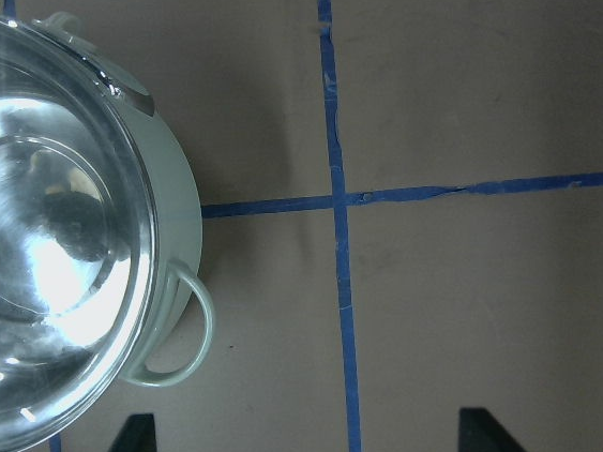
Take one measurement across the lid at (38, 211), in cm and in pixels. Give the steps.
Real size ≈ 21.4 cm
Opposite edges: (38, 34), (38, 441)
Apparent size = 441 - 34 = 407 px
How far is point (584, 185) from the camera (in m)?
0.368
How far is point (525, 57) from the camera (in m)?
0.362
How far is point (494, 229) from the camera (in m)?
0.374
